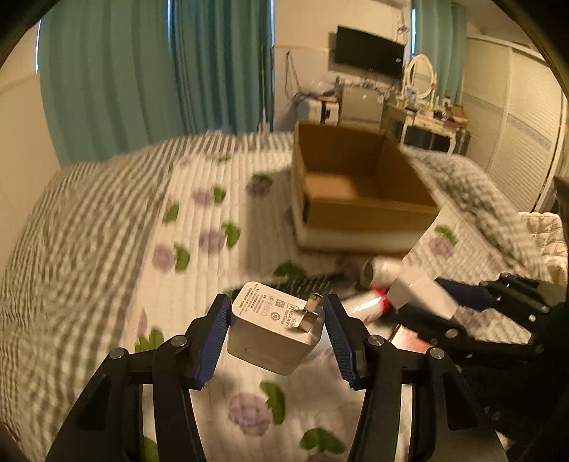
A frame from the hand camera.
Question: What is the depth value of the surface at (156, 129) in inches? Answer in JSON.
Answer: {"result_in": 51.2}

Question: What is the depth value of the surface at (313, 65) in inches? Answer in JSON.
Answer: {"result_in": 59.1}

Question: What is the depth value of the surface at (202, 263) in inches? Answer in JSON.
Answer: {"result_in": 11.3}

